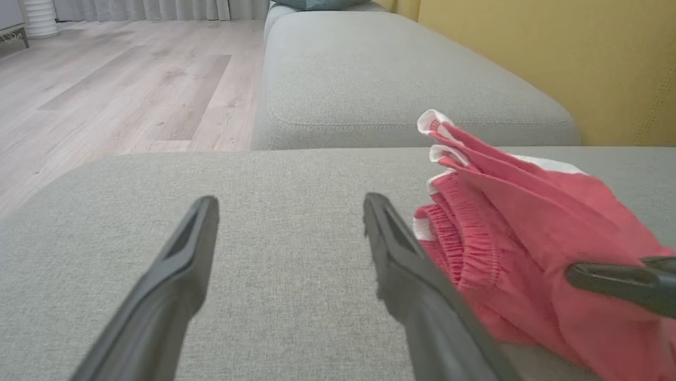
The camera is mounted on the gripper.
> Which is more close to camera, the spot at pixel x=90, y=13 or the spot at pixel x=582, y=301?
the spot at pixel x=582, y=301
> Guess how far the garment at x=530, y=226 is from the lens.
19.1 centimetres
> Which is farther away in this picture, the spot at pixel x=416, y=259 or the spot at pixel x=222, y=305?
the spot at pixel x=222, y=305
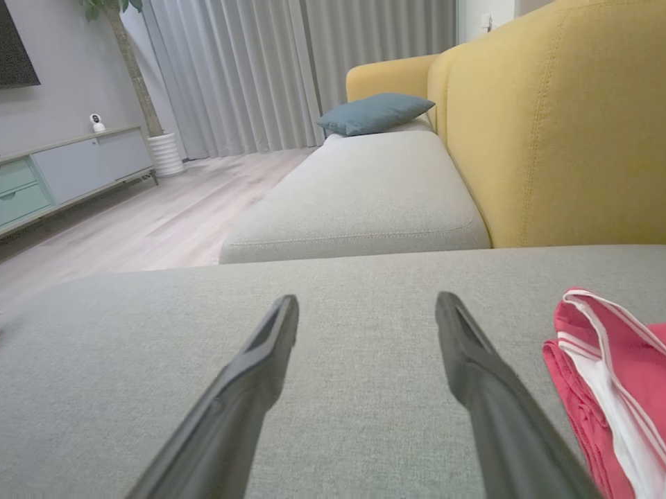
> Which is more close to camera, the spot at pixel x=578, y=217 or the spot at pixel x=114, y=93?
the spot at pixel x=578, y=217
> Guess how far the spot at pixel x=427, y=257 is from the lens.
45.2 centimetres
> Which is farther away in this picture, the spot at pixel x=330, y=49 or the spot at pixel x=413, y=202?
the spot at pixel x=330, y=49
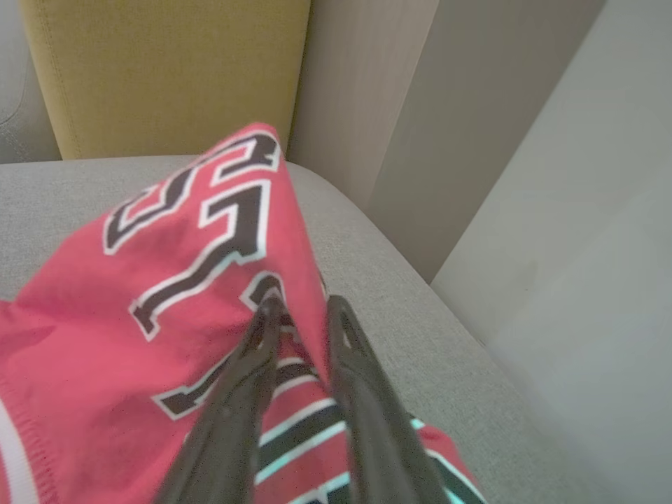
> Which is more close to camera, the yellow backrest at x=159, y=70 or the spot at pixel x=412, y=232?
the yellow backrest at x=159, y=70
> Guess how far the spot at pixel x=45, y=31 is from the lens.
31.1 centimetres
> Which is farther away in this picture, the spot at pixel x=248, y=88 or the spot at pixel x=70, y=71?
the spot at pixel x=248, y=88
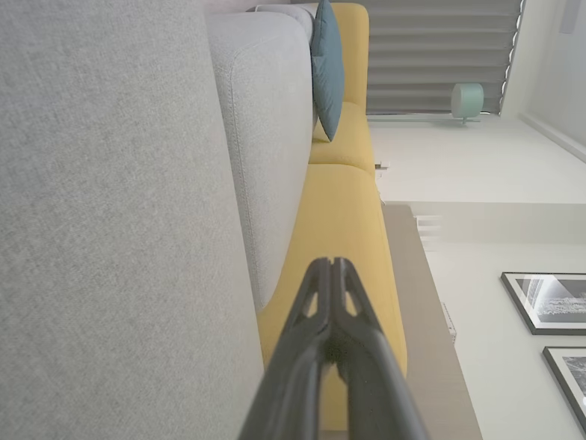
> Which is more close to camera, the spot at pixel x=211, y=334 or the blue pillow at x=327, y=64?
the spot at pixel x=211, y=334
> Guess how far the spot at pixel x=528, y=256 is from the lens.
196.1 centimetres
> Which is farther away in this picture, the spot at pixel x=406, y=178 or the spot at pixel x=388, y=25?
the spot at pixel x=388, y=25
